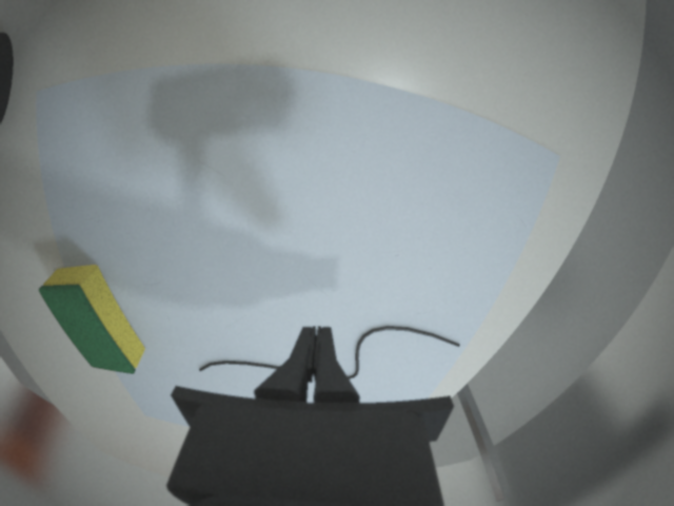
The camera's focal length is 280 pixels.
How far is the surface at (106, 63) from where the picture was taken (mm)? 90 millimeters.
Give me the range from the camera to the surface at (329, 79). Use mm. 116 millimeters.
camera to the sponge seen at (93, 318) distance pls
Use mm. 141 millimeters.
I need the actual distance from the surface at (106, 63) to the sponge seen at (93, 318), not the on-screen one. Use mm. 171 millimeters.
What is the distance between the surface at (420, 255) and the surface at (231, 308), measured point to point (mm)? 136 millimeters.
How much distance separates the camera from the surface at (326, 280) (mm)? 177 millimeters.
Need the closer of the surface at (540, 279) and the surface at (420, 255) to the camera. The surface at (420, 255).
